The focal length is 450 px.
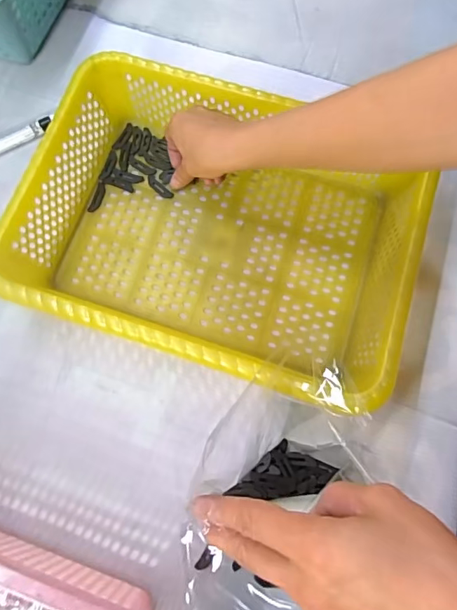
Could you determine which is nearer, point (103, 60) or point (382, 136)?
point (382, 136)

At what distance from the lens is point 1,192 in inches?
19.65

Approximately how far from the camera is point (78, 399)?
455 millimetres

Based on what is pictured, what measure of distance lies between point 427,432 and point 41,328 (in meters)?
0.386

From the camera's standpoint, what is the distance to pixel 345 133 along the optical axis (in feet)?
1.037

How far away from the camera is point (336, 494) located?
0.254 metres

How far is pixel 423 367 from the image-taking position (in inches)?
17.48

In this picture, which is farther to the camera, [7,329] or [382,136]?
[7,329]

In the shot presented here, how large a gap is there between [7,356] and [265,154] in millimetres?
322

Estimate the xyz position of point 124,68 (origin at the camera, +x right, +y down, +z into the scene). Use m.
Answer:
(-0.103, -0.234, 0.430)

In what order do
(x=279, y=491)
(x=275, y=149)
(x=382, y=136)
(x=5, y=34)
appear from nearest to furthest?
1. (x=382, y=136)
2. (x=275, y=149)
3. (x=279, y=491)
4. (x=5, y=34)

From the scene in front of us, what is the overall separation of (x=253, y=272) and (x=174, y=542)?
255mm

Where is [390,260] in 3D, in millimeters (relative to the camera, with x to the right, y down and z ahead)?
(151, -42, 418)

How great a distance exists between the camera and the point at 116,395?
455 millimetres

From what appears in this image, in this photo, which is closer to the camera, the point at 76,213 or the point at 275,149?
the point at 275,149

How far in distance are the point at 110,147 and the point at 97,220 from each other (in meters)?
0.084

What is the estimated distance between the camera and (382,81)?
0.297 m

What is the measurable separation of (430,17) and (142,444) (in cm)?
60.2

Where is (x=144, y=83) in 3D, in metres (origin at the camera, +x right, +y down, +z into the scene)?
(-0.086, -0.225, 0.442)

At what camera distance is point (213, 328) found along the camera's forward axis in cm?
45.8

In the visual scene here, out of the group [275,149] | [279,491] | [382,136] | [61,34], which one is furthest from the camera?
[61,34]

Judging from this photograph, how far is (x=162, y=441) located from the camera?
1.462ft

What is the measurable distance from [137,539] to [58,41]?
0.552 m
